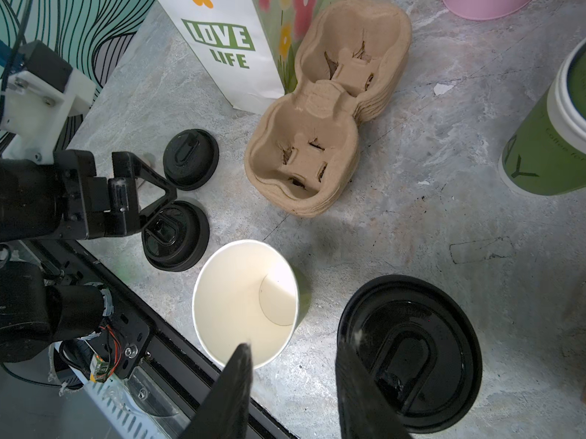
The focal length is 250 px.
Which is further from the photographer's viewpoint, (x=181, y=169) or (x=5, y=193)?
(x=181, y=169)

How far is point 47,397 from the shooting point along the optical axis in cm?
34.5

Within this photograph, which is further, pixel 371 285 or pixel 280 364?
pixel 280 364

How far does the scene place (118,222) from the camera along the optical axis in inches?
8.27

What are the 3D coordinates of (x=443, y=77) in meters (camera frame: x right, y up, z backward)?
(0.179, 0.159, -0.293)

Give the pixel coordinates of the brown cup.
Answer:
[242,300]

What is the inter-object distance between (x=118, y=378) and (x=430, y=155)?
1.503 ft

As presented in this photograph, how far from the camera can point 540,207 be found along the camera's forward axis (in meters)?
0.24

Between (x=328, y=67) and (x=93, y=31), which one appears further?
(x=93, y=31)

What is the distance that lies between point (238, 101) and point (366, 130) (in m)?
0.18

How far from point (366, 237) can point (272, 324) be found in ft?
0.46

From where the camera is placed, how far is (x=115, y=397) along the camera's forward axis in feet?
1.03

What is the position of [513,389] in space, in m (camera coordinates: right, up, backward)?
(0.192, -0.138, -0.217)

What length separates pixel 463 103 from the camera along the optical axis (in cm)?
28.1

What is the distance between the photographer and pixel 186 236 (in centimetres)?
31.0

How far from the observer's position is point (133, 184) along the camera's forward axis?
8.37 inches

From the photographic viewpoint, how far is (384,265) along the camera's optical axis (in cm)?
26.7

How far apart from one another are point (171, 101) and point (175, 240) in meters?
0.24
